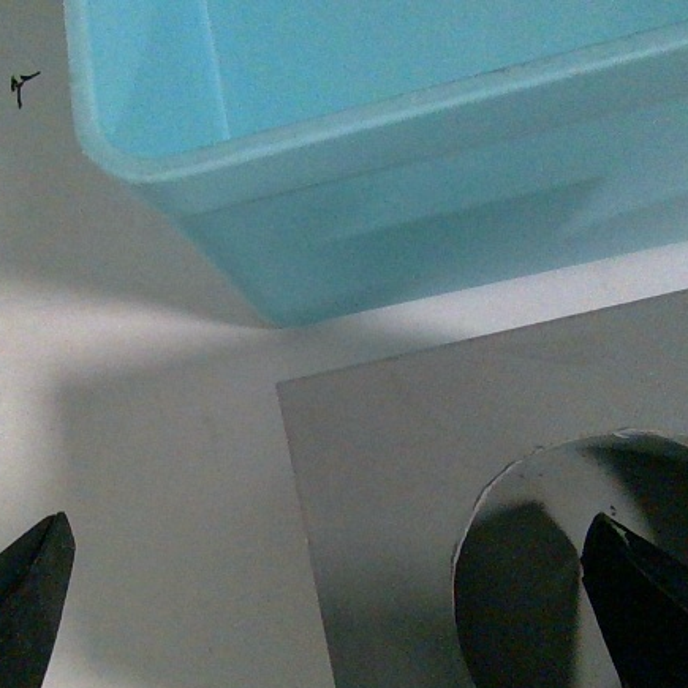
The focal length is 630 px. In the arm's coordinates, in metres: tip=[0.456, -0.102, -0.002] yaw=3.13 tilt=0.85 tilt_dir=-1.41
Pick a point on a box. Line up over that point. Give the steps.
Box: at (361, 157)
Spot straight below the gripper: (312, 521)
Error right in the picture: about 0.009 m
Error up in the picture: about 0.053 m
Picture right, in the arm's axes = (cos(yaw), sin(yaw)) = (cos(3.13), sin(3.13)) = (-1.000, 0.012)
Picture up, in the arm's axes = (-sin(yaw), cos(yaw)) = (-0.012, -1.000)
Move = error right * picture right + error up * picture up = 0.009 * (-1.000, 0.012) + 0.053 * (-0.012, -1.000) = (-0.010, -0.053) m
New position = tip + move = (0.456, -0.102) + (-0.010, -0.053) = (0.446, -0.155) m
Length of the move = sqrt((-0.010)^2 + (-0.053)^2) = 0.054 m
Lined up to begin with (within 0.02 m)? 0.054 >= 0.02, so no
